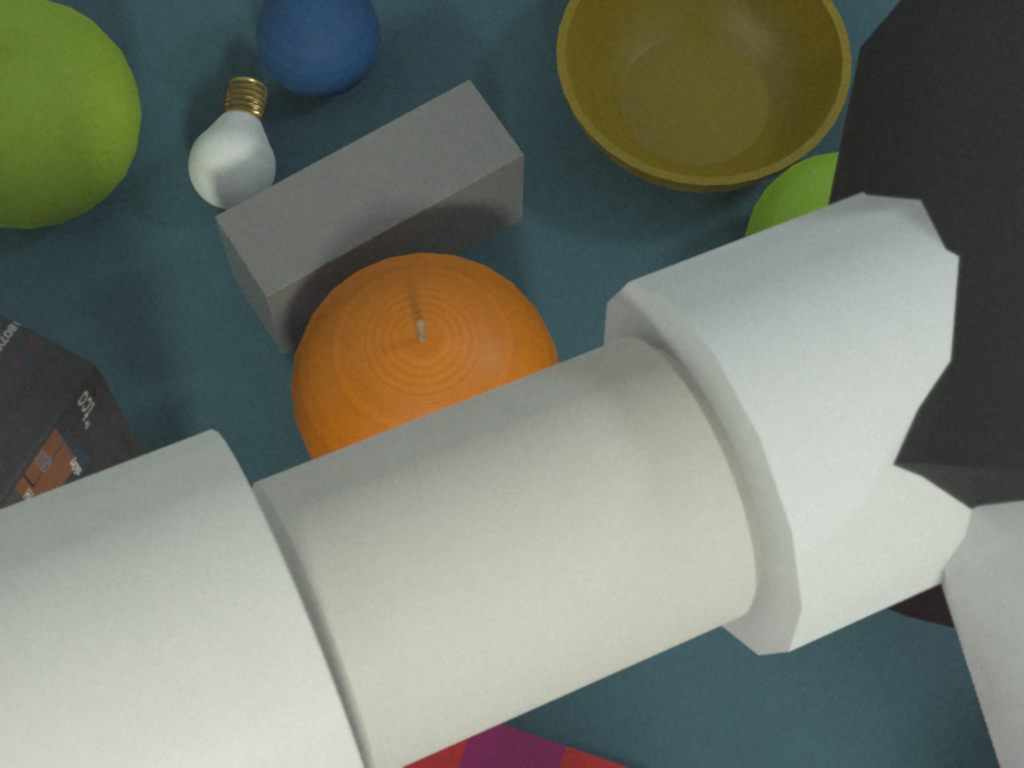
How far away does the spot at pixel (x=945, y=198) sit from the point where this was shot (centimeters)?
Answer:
About 26.7 centimetres.
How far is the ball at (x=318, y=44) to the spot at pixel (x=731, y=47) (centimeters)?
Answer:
About 14.8 centimetres.
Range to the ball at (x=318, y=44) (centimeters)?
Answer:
About 57.8 centimetres.
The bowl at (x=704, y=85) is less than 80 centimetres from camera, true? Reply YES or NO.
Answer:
YES.
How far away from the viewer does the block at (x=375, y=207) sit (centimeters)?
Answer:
About 54.6 centimetres.
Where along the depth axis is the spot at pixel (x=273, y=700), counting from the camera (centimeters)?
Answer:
About 22.6 centimetres.
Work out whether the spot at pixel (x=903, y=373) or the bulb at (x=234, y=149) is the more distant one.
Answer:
The bulb at (x=234, y=149).
